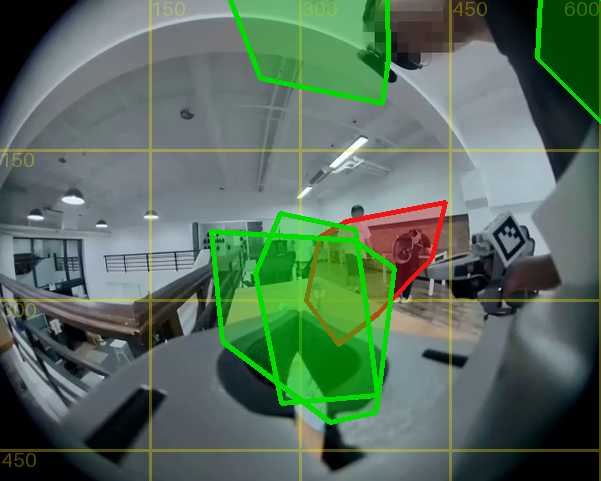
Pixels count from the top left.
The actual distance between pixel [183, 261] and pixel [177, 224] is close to 1.38 m.
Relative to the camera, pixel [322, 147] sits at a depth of 3.15 m.
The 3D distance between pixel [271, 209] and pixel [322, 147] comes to 3.09 m.
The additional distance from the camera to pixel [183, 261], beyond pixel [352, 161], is 1.55 m.
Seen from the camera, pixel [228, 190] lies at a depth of 5.00 m.
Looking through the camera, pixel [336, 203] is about 5.46 m away.
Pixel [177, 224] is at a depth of 4.28 m.
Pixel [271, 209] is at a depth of 5.53 m.
